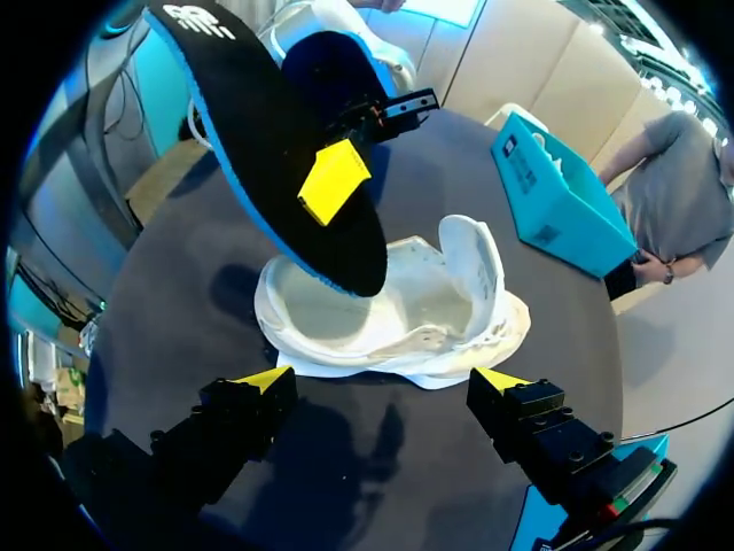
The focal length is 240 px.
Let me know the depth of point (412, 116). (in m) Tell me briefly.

0.139 meters or so.

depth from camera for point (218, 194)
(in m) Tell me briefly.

Depth: 0.300 meters.

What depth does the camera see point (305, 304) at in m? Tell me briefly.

Somewhere near 0.169 meters.

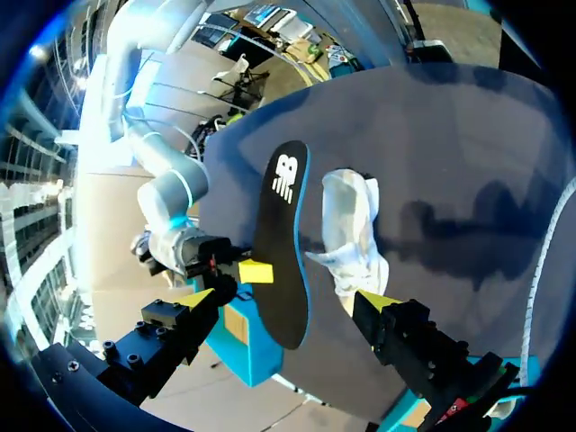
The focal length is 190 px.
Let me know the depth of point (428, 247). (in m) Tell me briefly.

0.279 meters or so.

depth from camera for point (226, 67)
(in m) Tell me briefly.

Depth: 1.785 meters.

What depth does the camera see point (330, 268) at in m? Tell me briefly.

Somewhere near 0.315 meters.

